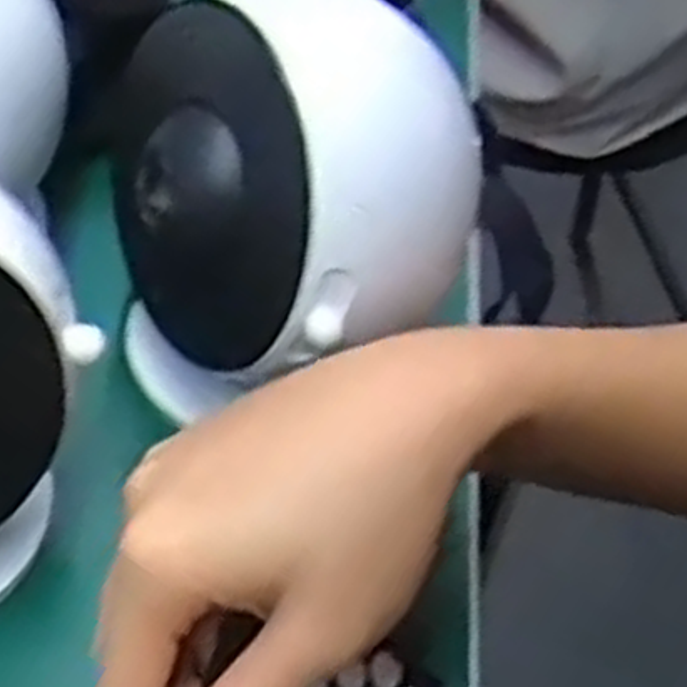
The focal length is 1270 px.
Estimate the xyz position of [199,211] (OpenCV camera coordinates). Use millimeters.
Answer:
(-38, -34, 331)

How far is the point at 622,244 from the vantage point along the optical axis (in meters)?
1.518

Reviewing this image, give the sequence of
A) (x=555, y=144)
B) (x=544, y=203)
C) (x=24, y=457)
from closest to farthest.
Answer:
(x=24, y=457)
(x=555, y=144)
(x=544, y=203)

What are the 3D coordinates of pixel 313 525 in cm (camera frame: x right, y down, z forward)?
(-0.6, 3.7, 25.9)

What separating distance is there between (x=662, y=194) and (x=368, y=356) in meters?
0.951

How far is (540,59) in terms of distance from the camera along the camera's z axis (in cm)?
82.1

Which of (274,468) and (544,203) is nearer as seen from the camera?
(274,468)

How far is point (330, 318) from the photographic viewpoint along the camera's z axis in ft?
1.030

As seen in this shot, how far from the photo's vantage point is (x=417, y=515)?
10.37 inches

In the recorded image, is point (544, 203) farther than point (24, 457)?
Yes

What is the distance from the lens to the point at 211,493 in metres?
0.260

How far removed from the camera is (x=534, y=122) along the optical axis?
87.7 centimetres

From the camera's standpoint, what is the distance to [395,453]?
0.262 m

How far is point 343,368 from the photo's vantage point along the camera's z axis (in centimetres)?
28.5

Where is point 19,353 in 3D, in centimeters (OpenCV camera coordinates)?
(-7.6, 0.2, 29.3)

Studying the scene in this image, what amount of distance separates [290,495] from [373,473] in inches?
0.70

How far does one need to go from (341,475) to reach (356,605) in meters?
0.028

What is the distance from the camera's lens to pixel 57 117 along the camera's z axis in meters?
0.379

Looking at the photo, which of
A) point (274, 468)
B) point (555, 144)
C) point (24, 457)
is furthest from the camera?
point (555, 144)

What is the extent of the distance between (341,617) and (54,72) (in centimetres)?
19.8

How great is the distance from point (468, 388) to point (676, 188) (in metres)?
0.936

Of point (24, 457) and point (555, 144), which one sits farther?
point (555, 144)
